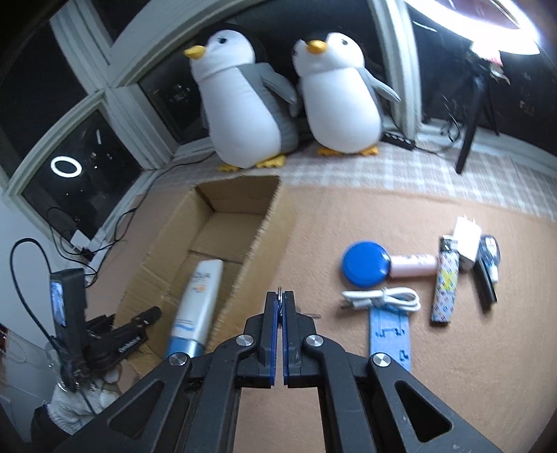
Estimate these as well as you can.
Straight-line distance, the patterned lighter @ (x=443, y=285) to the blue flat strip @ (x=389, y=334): 2.7 inches.
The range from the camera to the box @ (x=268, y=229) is 8.3 inches.
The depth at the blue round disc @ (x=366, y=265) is 8.0 inches.
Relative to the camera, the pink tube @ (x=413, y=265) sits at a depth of 7.1 inches.
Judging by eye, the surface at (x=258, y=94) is 11.6 inches from the camera.
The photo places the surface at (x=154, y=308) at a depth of 10.0 inches.
